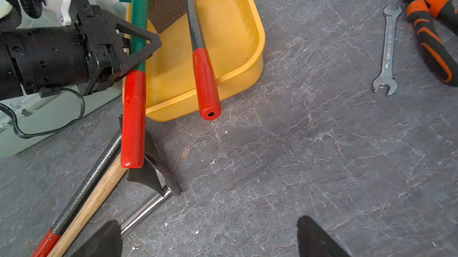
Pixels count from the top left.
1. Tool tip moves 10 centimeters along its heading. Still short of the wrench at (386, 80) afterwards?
yes
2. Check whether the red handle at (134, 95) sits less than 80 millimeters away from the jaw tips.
no
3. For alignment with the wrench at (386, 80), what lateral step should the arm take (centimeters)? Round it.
right 23 centimeters
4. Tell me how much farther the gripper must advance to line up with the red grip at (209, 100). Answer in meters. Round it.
roughly 0.16 meters
